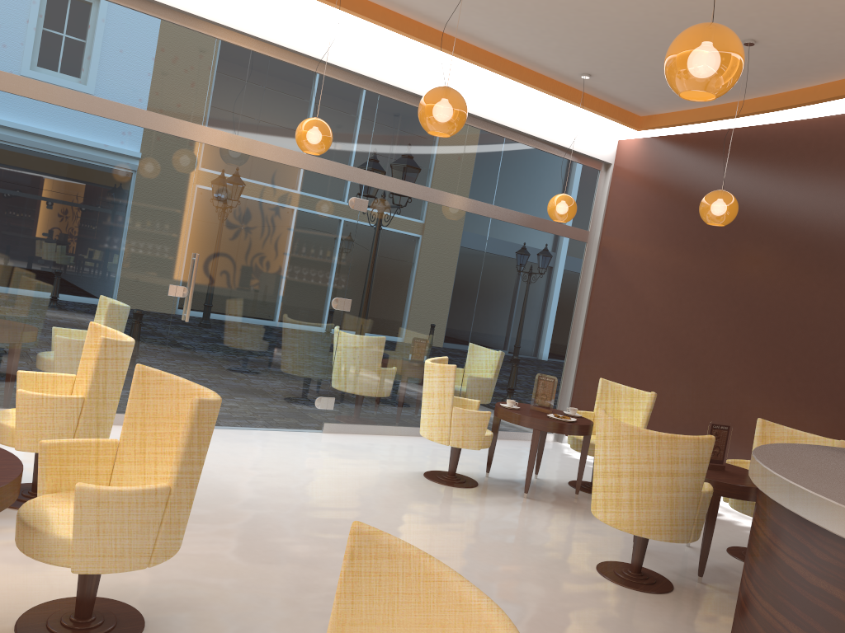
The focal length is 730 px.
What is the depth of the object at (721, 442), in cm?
510.5
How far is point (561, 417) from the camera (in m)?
6.283
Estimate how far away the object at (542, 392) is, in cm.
654.0
